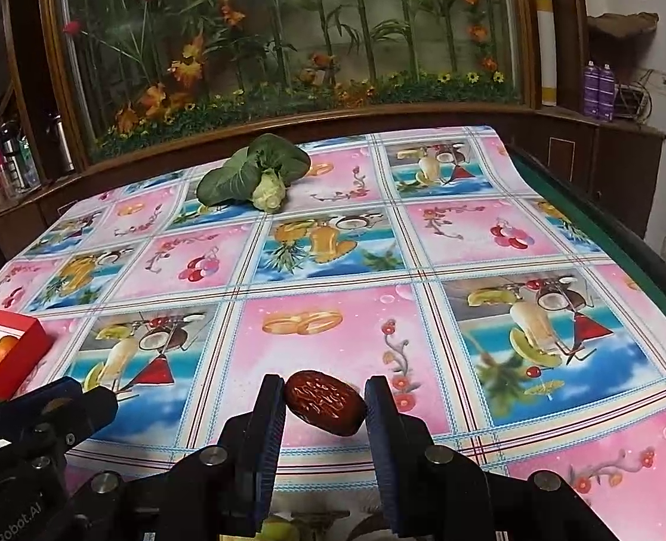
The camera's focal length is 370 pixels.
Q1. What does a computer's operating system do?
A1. It manages the computer's hardware and lets other programs run on it.

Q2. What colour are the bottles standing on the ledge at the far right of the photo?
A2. Purple

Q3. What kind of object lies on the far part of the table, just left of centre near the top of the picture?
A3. It is a leafy green vegetable with a thick pale stem.

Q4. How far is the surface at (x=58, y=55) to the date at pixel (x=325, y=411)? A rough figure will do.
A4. 169 cm

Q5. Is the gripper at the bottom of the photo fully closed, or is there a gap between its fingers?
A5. The gripper is partly open, with a gap between its two fingers.

